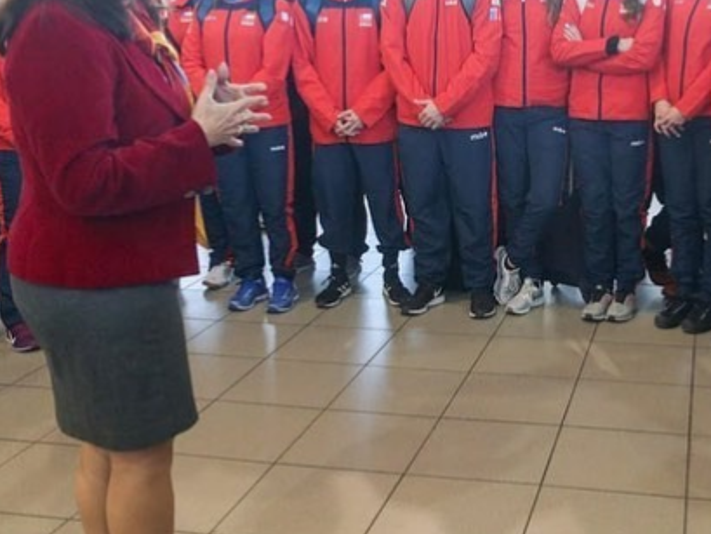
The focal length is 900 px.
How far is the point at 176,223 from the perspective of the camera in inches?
67.0

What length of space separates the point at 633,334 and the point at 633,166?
70 centimetres

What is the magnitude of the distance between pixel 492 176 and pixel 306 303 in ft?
3.51

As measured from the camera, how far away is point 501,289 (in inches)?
160

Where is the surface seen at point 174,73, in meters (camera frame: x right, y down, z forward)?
(-0.35, -0.38, 1.83)

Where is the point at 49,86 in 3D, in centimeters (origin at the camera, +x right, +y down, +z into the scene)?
(-48, -29, 151)

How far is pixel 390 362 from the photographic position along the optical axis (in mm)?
3515

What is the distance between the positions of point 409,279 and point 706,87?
6.00ft

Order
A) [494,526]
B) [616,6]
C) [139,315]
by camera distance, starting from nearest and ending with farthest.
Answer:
[139,315]
[494,526]
[616,6]

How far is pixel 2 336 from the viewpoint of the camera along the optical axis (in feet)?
13.5

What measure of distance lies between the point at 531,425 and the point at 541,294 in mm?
1275

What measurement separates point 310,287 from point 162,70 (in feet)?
9.28

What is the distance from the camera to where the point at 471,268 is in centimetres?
400

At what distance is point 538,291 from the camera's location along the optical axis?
403cm

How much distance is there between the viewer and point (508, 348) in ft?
11.7

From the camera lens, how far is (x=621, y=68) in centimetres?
345

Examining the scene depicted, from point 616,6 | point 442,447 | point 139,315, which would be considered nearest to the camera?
point 139,315

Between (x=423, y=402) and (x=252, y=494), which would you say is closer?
(x=252, y=494)

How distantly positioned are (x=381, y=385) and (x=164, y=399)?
5.43 feet

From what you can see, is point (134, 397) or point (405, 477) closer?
point (134, 397)

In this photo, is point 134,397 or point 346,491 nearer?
point 134,397

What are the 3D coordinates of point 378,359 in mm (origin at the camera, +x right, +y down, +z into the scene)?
(96, 358, 3562)

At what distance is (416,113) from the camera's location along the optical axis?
150 inches
